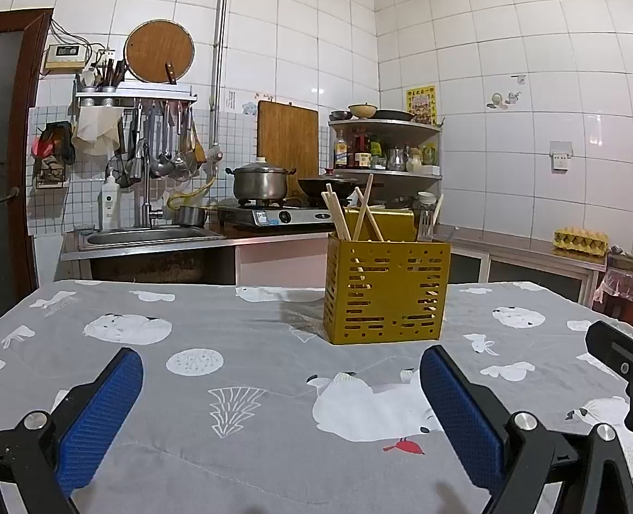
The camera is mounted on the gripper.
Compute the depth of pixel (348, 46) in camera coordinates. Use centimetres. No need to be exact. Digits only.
207

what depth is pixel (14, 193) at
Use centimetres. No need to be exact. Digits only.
100

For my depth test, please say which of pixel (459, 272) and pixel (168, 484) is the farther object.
pixel (459, 272)

